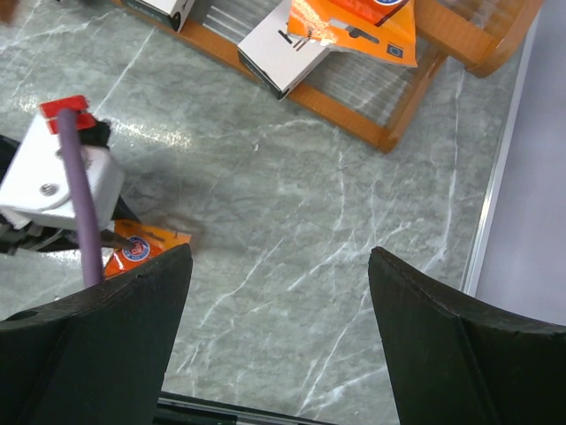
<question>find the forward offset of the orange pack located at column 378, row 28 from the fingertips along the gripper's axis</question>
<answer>11.4 cm</answer>
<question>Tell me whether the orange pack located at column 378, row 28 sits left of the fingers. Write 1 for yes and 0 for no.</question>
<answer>0</answer>
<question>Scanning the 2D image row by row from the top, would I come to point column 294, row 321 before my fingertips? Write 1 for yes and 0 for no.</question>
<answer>0</answer>
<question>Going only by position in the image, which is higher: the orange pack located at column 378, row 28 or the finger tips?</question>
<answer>the orange pack located at column 378, row 28</answer>
